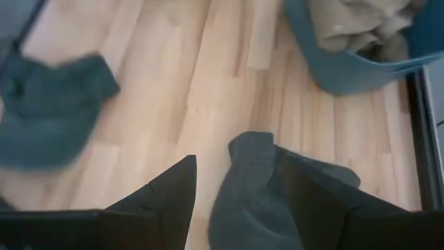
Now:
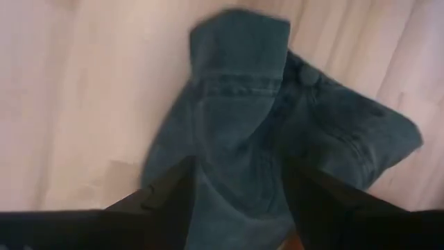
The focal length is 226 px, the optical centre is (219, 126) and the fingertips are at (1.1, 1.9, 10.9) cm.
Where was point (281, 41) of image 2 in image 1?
[270, 141]
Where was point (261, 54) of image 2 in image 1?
[262, 147]
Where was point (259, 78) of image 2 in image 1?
[263, 156]
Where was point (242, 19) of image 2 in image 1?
[252, 135]
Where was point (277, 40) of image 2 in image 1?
[268, 141]
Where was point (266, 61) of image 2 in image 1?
[265, 149]
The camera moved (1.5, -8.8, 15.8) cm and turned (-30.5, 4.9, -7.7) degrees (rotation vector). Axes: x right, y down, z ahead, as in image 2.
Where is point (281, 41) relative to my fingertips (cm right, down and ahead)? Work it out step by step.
Match in image 1: (270, 141)
Lens distortion: small
With the camera's turn undone = (270, 141) rotated by (30.5, -4.9, 7.7) degrees = (260, 20)
Disparity in x = 260 - 281 = -21 px
Pixels from centre = 260 - 219 = 41 px
Depth = (focal length * move right - pixels from centre * move ahead) / disparity = (226 * 1.5 - 41 * 15.8) / (-21) = (339 - 647.8) / (-21) = -308.8 / (-21) = 14.7 cm
Right of the camera = (x - centre x) * depth / focal length = (281 - 219) * 14.7 / 226 = 4.0 cm
Down from the camera = (y - centre y) * depth / focal length = (41 - 126) * 14.7 / 226 = -5.5 cm
Offset = (right, down, depth) - fingertips = (4.0, -5.5, 14.7) - (1.1, 1.9, 10.9) = (2.9, -7.4, 3.8) cm
Would closing now pinch that exact spot? no
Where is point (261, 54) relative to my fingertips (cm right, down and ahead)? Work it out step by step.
Match in image 1: (262, 147)
Lens distortion: small
With the camera's turn undone = (262, 147) rotated by (30.5, -4.9, 7.7) degrees = (250, 26)
Disparity in y = 26 - 54 = -28 px
Pixels from centre = 26 - 126 = -100 px
Depth = (focal length * move down - pixels from centre * move ahead) / disparity = (226 * (-8.8) - (-100) * 15.8) / (-28) = (-1988.8 - (-1580)) / (-28) = -408.8 / (-28) = 14.6 cm
Right of the camera = (x - centre x) * depth / focal length = (261 - 219) * 14.6 / 226 = 2.7 cm
Down from the camera = (y - centre y) * depth / focal length = (54 - 126) * 14.6 / 226 = -4.7 cm
Offset = (right, down, depth) - fingertips = (2.7, -4.7, 14.6) - (1.1, 1.9, 10.9) = (1.6, -6.6, 3.7) cm
Would closing now pinch that exact spot? no
